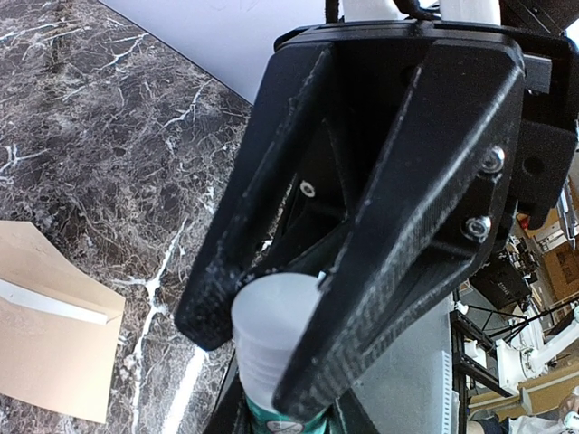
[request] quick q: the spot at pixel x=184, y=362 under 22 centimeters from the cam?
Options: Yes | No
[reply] No
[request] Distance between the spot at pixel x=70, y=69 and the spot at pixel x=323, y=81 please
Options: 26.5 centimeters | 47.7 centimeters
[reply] 47.7 centimeters
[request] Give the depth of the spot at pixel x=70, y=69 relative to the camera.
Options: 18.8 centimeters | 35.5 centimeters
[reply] 35.5 centimeters
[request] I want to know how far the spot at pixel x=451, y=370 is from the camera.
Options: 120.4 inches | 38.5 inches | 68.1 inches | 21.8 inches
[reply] 21.8 inches
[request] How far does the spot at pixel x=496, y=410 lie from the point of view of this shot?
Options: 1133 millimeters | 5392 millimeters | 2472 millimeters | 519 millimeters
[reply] 1133 millimeters
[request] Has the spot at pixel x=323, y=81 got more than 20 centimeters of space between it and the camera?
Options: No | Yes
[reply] No
